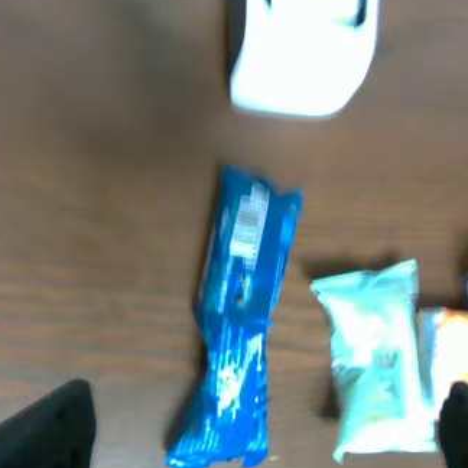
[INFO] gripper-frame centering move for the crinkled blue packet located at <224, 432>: Left by 2.1 centimetres and down by 12.8 centimetres
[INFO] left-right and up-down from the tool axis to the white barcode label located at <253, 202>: Left by 0.7 centimetres and down by 3.3 centimetres
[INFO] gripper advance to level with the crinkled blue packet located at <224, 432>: 10.7 centimetres
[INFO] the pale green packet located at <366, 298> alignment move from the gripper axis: Right by 6.2 centimetres and down by 8.7 centimetres
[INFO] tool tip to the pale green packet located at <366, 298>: 20.4 centimetres
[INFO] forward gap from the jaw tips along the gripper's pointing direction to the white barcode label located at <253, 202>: 19.6 centimetres
